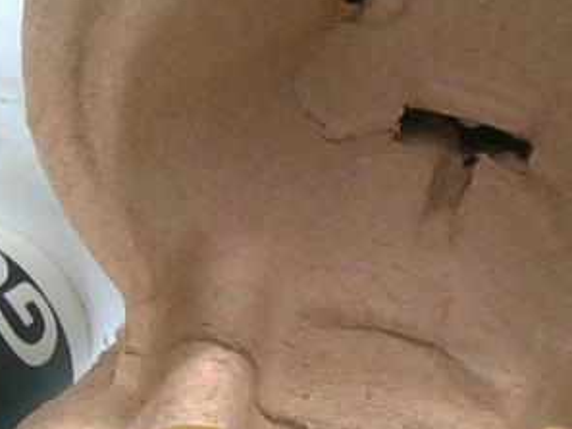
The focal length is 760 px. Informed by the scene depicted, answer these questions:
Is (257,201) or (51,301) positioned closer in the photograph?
(257,201)

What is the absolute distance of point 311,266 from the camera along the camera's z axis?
9.6 centimetres

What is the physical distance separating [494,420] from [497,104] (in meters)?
0.050

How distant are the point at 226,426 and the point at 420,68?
0.061m

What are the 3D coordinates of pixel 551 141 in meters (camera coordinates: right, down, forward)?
(0.042, -0.012, 0.116)

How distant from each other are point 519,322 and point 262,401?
0.033m

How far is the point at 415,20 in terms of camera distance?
11.6 cm

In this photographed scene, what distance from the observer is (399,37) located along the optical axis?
0.384ft

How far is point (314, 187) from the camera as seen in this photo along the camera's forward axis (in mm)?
110

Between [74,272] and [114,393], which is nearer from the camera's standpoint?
[114,393]

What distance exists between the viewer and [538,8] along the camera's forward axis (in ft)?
0.360

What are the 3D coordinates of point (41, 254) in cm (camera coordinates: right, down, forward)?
(-6.0, 1.0, 19.5)

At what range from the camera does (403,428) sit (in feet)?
0.294

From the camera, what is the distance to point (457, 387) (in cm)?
8.8

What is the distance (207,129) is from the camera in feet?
0.343

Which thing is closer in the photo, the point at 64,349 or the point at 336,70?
the point at 336,70

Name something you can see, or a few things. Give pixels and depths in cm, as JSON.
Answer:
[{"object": "top carrier", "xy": [488, 151], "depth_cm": 11.8}]
